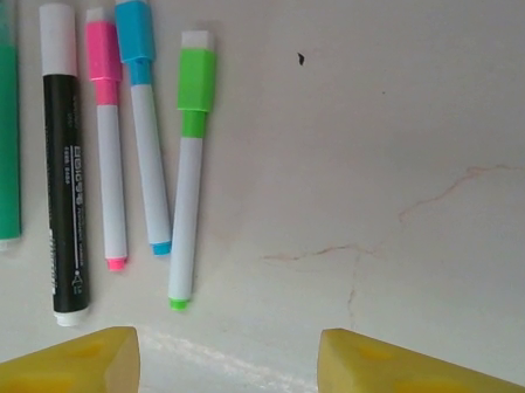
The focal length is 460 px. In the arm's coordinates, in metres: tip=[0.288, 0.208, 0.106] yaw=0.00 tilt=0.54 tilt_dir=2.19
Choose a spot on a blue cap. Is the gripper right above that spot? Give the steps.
Blue cap: at (135, 27)
Spot straight below the gripper: (304, 263)
Gap right in the image: about -0.069 m
Gap up in the image: about 0.095 m
Image right, in the arm's axes = (cos(yaw), sin(yaw)) = (cos(0.00), sin(0.00)) = (1.000, 0.000)
Image up, in the arm's axes = (-sin(yaw), cos(yaw)) = (0.000, 1.000)
Move = gap right * image right + gap up * image up = -0.069 * (1.000, 0.000) + 0.095 * (0.000, 1.000) = (-0.069, 0.095) m
Goal = tip + move = (0.288, 0.208) + (-0.069, 0.095) = (0.219, 0.303) m
Distance to move = sqrt((-0.069)^2 + 0.095^2) = 0.117 m
Lined up (within 0.02 m)? 0.117 >= 0.02, so no
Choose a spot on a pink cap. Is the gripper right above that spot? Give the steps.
Pink cap: at (102, 50)
Spot straight below the gripper: (304, 263)
Gap right in the image: about -0.084 m
Gap up in the image: about 0.087 m
Image right, in the arm's axes = (cos(yaw), sin(yaw)) = (cos(0.00), sin(0.00)) = (1.000, 0.000)
Image up, in the arm's axes = (-sin(yaw), cos(yaw)) = (0.000, 1.000)
Move = gap right * image right + gap up * image up = -0.084 * (1.000, 0.000) + 0.087 * (0.000, 1.000) = (-0.084, 0.087) m
Goal = tip + move = (0.288, 0.208) + (-0.084, 0.087) = (0.204, 0.295) m
Distance to move = sqrt((-0.084)^2 + 0.087^2) = 0.121 m
Lined up (within 0.02 m)? 0.121 >= 0.02, so no
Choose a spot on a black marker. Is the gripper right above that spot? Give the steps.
Black marker: at (62, 172)
Spot straight below the gripper: (304, 263)
Gap right in the image: about -0.105 m
Gap up in the image: about 0.035 m
Image right, in the arm's axes = (cos(yaw), sin(yaw)) = (cos(0.00), sin(0.00)) = (1.000, 0.000)
Image up, in the arm's axes = (-sin(yaw), cos(yaw)) = (0.000, 1.000)
Move = gap right * image right + gap up * image up = -0.105 * (1.000, 0.000) + 0.035 * (0.000, 1.000) = (-0.105, 0.035) m
Goal = tip + move = (0.288, 0.208) + (-0.105, 0.035) = (0.183, 0.243) m
Distance to move = sqrt((-0.105)^2 + 0.035^2) = 0.111 m
Lined up (within 0.02 m)? 0.111 >= 0.02, so no
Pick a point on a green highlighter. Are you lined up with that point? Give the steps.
Green highlighter: at (0, 126)
Spot straight below the gripper: (304, 263)
Gap right in the image: about -0.143 m
Gap up in the image: about 0.057 m
Image right, in the arm's axes = (cos(yaw), sin(yaw)) = (cos(0.00), sin(0.00)) = (1.000, 0.000)
Image up, in the arm's axes = (-sin(yaw), cos(yaw)) = (0.000, 1.000)
Move = gap right * image right + gap up * image up = -0.143 * (1.000, 0.000) + 0.057 * (0.000, 1.000) = (-0.143, 0.057) m
Goal = tip + move = (0.288, 0.208) + (-0.143, 0.057) = (0.145, 0.265) m
Distance to move = sqrt((-0.143)^2 + 0.057^2) = 0.154 m
Lined up (within 0.02 m)? 0.154 >= 0.02, so no
